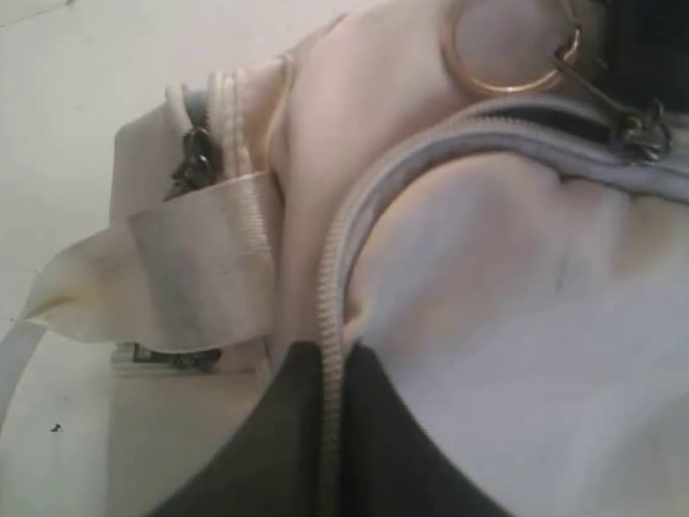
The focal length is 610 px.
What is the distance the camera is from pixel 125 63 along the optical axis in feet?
0.966

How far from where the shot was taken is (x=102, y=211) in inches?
10.82

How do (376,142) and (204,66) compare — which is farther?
(204,66)

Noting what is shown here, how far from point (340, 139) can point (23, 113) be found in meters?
0.214

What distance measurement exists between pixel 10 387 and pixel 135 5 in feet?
0.618

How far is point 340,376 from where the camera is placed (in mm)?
104

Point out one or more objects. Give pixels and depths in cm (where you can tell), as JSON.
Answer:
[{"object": "table", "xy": [10, 105], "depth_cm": 27.6}, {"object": "gold ring", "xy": [503, 30]}, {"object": "pale webbing strap", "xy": [174, 280]}]

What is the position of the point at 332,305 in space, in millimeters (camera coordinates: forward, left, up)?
(105, 2, -8)

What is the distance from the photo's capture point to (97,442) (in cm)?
25.4

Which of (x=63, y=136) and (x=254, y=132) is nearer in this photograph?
(x=254, y=132)

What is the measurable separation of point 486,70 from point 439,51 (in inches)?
0.42

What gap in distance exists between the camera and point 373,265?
4.53 inches

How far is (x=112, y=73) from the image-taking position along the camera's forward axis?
0.292m

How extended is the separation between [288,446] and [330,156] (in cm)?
6.2

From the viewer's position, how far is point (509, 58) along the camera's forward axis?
0.130 metres

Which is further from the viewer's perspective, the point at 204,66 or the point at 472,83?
the point at 204,66

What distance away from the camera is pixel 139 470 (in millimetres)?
251

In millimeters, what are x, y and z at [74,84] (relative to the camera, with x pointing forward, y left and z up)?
(285, 127, 82)
